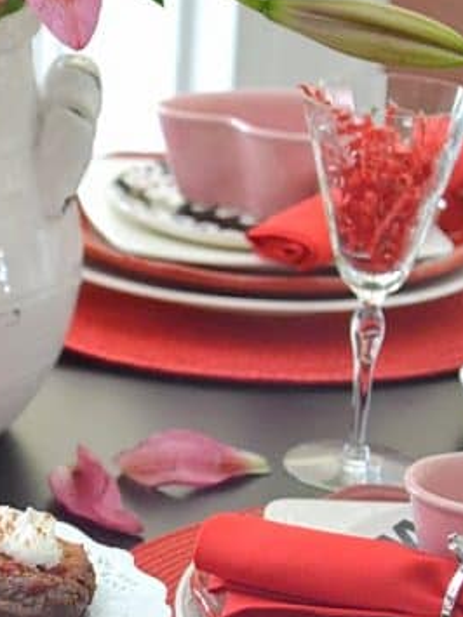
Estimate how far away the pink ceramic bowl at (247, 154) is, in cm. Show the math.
Edges: (165, 154), (314, 154)
Real span ≈ 11.3 cm
Span in pixels = 314 − 165 = 149 px
Focal length ≈ 1970 px
Distance from the camera = focal length × real span ÷ span in pixels = 1970 × 11.3 ÷ 149 = 149.4 cm
